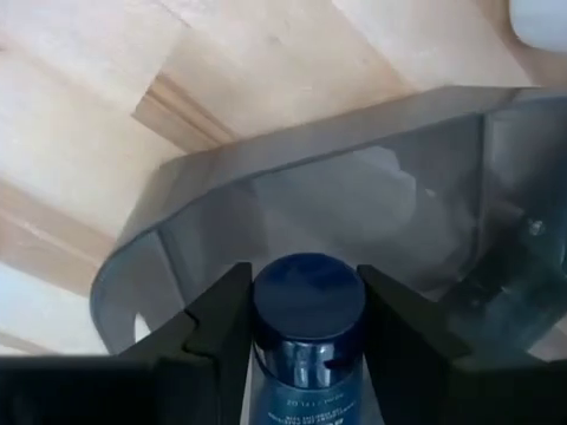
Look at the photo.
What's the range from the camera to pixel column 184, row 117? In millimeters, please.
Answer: About 163 millimeters
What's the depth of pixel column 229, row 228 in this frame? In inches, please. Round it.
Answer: About 7 inches
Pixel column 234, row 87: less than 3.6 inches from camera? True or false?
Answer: False
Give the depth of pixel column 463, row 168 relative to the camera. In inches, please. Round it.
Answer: About 8 inches
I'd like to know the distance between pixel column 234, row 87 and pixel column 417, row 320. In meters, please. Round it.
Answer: About 0.13 meters
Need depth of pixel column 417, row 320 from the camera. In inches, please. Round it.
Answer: About 3 inches
